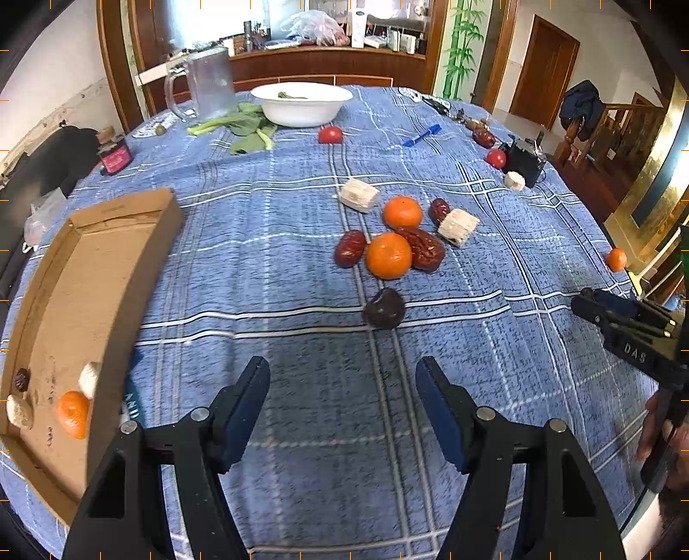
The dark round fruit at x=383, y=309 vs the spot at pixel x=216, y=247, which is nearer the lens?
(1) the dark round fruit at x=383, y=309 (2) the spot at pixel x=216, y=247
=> 1
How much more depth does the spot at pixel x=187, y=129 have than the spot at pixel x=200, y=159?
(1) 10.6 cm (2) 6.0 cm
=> 2
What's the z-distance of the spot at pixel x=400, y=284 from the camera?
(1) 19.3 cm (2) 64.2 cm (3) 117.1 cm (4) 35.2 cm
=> 1
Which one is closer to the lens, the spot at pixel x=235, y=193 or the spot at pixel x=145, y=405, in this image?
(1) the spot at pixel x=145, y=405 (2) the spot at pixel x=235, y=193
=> 1
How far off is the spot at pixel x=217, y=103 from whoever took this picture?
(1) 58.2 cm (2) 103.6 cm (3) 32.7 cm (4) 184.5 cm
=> 3
